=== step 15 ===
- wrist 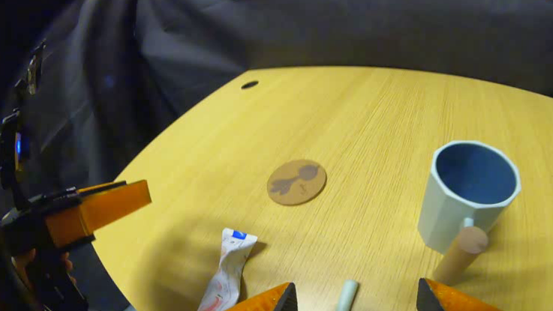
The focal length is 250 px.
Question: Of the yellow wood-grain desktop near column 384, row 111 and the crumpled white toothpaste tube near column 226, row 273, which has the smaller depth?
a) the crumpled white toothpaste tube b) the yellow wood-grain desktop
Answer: a

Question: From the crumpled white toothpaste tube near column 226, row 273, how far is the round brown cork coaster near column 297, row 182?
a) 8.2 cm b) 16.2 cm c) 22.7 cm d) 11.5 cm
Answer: b

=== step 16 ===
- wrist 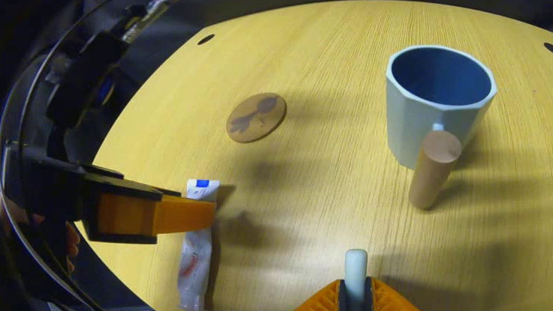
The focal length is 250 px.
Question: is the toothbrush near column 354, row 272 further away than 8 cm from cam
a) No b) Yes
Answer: b

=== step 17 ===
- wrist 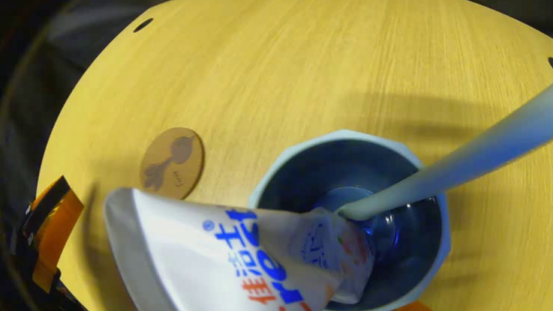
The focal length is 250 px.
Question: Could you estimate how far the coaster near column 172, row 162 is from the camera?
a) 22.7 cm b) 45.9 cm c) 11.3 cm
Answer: a

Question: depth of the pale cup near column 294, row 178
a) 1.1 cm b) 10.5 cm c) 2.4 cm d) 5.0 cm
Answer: b

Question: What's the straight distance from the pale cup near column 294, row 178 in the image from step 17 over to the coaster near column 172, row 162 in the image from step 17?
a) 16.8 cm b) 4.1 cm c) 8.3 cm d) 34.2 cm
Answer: a

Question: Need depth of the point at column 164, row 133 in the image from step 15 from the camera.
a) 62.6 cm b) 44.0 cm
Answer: a

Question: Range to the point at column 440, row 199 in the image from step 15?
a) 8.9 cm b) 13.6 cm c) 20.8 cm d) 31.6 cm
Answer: b

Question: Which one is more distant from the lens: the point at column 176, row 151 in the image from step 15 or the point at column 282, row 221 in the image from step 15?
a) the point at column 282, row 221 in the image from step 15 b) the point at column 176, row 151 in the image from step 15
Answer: b

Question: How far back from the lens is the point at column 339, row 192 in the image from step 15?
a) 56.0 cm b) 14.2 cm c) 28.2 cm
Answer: c

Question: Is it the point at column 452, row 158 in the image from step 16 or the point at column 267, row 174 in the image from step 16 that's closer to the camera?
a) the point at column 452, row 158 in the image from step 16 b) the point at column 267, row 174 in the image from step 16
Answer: a

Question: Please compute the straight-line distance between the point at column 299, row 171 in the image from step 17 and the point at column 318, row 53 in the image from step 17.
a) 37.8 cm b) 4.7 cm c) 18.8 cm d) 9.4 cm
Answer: c

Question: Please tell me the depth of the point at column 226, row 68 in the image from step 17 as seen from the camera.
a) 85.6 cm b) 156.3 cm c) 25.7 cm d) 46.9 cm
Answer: c

